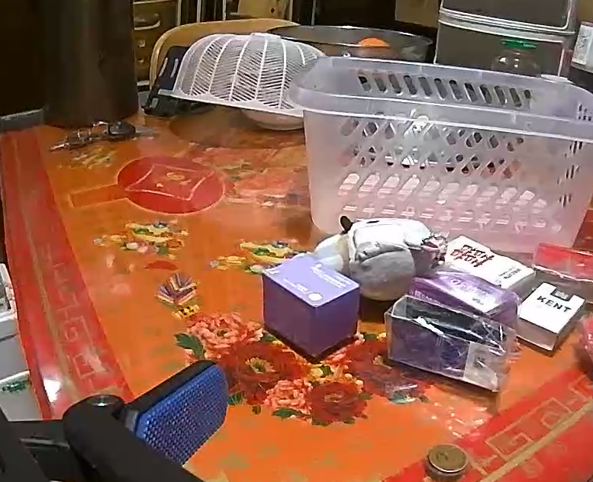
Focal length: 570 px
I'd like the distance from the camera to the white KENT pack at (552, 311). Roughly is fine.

approximately 0.36 meters

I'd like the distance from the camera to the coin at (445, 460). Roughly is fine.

approximately 0.27 meters

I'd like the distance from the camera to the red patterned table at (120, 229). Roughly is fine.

approximately 0.50 meters

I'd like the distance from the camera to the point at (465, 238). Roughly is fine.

approximately 0.43 meters

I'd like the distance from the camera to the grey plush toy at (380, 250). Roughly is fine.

approximately 0.36 meters

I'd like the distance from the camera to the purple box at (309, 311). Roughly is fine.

approximately 0.33 meters

